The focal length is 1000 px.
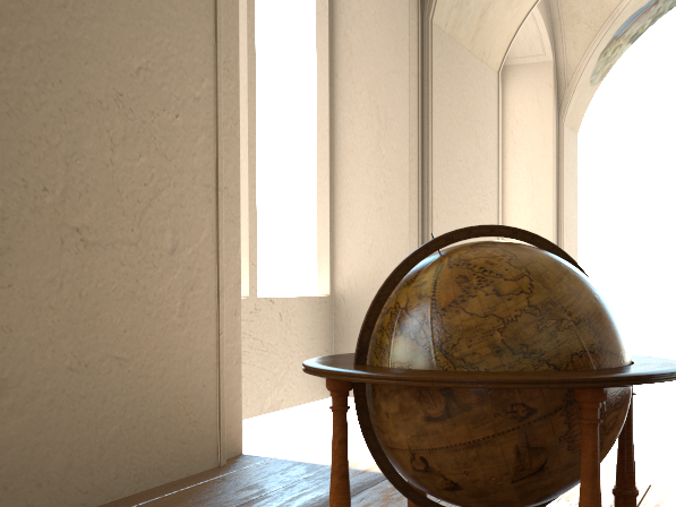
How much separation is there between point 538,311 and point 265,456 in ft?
14.9

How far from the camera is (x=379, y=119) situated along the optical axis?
1111 cm

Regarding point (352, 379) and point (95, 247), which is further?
point (95, 247)

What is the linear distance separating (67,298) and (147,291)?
78 cm

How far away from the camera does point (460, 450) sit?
3.03m

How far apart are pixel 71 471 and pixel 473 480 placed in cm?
298

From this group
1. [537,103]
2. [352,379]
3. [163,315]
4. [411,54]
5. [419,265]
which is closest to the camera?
[352,379]

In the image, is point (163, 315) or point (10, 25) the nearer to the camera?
point (10, 25)

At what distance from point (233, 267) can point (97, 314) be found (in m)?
1.79

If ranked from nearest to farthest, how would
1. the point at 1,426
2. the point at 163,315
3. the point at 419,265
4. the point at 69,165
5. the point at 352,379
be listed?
1. the point at 352,379
2. the point at 419,265
3. the point at 1,426
4. the point at 69,165
5. the point at 163,315

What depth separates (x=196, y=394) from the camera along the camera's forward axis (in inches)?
259

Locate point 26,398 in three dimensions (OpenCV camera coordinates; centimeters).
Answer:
(-159, 74, 504)

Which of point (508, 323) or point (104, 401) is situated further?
point (104, 401)

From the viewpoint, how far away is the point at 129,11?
5.99 meters

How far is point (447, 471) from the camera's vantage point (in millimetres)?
3097

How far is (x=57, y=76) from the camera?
5.35m

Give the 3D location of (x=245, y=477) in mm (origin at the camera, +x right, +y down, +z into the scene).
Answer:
(-604, 1456, 6439)

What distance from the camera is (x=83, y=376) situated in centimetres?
548

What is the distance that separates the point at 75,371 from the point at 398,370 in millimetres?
2917

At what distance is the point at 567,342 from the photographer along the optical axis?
3027 millimetres

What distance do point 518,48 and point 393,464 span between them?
626 inches

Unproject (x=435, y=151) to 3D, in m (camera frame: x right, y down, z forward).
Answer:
(1.09, -1.15, 11.52)

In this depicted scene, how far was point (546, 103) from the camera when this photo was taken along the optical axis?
1833 centimetres
